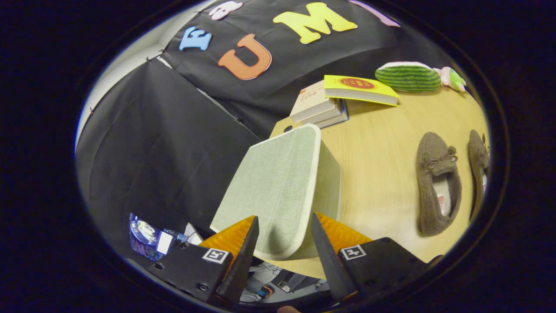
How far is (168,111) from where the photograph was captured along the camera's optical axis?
72.0cm

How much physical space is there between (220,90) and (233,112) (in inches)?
9.86

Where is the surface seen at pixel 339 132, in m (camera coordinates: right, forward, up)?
(0.196, 0.465, 0.120)

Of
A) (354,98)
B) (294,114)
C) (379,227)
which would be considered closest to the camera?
(379,227)

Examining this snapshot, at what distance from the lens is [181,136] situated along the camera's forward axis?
810 mm

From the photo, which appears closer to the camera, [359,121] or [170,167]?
[359,121]

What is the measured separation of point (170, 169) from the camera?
0.769 m

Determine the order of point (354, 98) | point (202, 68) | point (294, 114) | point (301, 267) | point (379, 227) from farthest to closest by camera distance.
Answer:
point (202, 68) → point (294, 114) → point (354, 98) → point (301, 267) → point (379, 227)

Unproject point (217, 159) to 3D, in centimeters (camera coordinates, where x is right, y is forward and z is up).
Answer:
(-49.0, 98.3, 2.5)

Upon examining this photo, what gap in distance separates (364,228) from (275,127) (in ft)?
2.595

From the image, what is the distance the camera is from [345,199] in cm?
29.5

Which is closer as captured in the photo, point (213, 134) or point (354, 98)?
point (354, 98)

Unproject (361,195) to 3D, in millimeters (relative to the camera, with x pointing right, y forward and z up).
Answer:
(173, 274, -84)

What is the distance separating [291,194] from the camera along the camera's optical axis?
178 mm

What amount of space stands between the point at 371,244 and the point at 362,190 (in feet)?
0.806

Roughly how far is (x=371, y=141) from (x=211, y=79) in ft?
3.548

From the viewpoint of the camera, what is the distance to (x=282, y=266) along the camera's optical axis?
0.261 meters

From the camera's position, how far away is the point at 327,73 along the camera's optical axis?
556mm

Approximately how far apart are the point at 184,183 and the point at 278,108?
0.888 m

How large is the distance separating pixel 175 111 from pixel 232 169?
2.295 feet

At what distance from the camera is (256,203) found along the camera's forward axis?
0.208m

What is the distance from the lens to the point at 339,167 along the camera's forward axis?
13.84 inches

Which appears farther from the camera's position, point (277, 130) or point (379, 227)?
point (277, 130)
